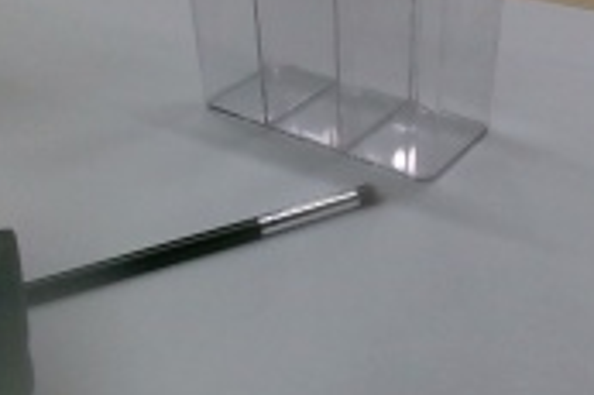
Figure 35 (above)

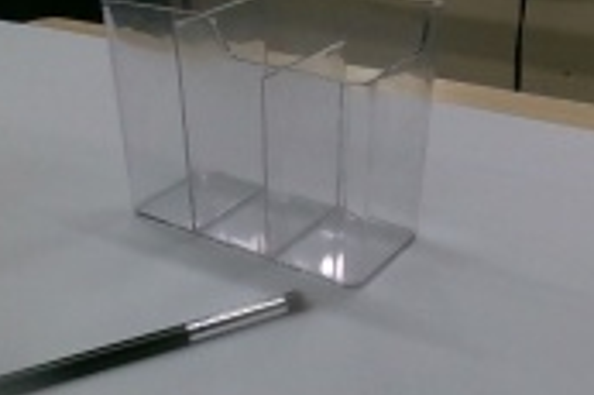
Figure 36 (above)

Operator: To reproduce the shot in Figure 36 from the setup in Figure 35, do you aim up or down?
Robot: up
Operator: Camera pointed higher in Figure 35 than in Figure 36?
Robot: no
